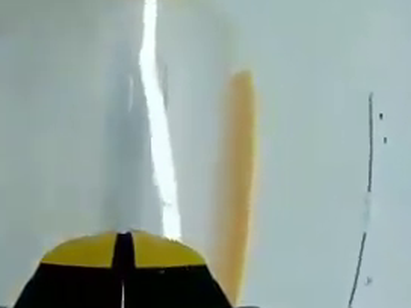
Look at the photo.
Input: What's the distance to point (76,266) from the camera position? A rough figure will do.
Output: 0.08 metres.
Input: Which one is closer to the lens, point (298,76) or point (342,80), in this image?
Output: Point (298,76).
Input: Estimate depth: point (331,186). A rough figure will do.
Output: 0.33 metres.
